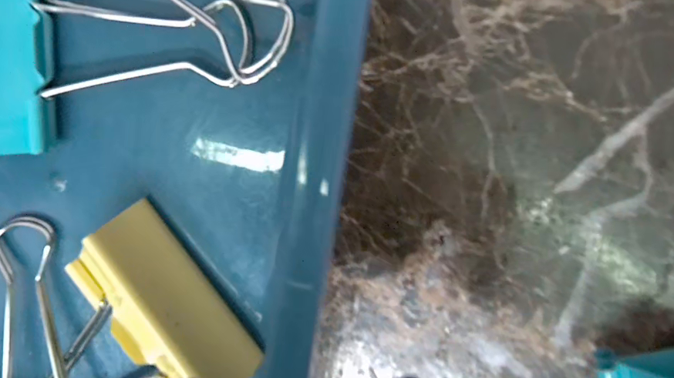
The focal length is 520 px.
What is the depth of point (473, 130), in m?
0.122
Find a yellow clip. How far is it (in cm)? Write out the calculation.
Pixel: (177, 329)
Edge pixels: (123, 349), (211, 284)
Size in the image = √((211 − 123)² + (349 − 284)²) = 109 px
True size ≈ 2.7 cm
Distance = focal length × true size ÷ size in the image = 520 × 2.7 ÷ 109 = 12.9 cm
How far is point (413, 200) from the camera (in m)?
0.127
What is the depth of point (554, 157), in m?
0.118
